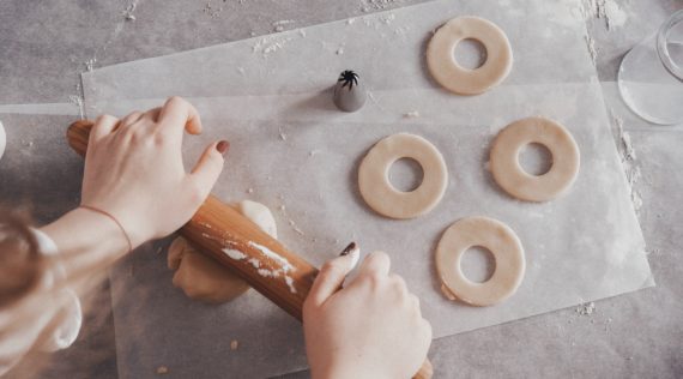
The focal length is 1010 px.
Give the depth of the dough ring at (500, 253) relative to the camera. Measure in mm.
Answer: 992
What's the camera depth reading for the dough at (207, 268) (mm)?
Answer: 946
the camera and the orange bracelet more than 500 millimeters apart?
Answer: yep
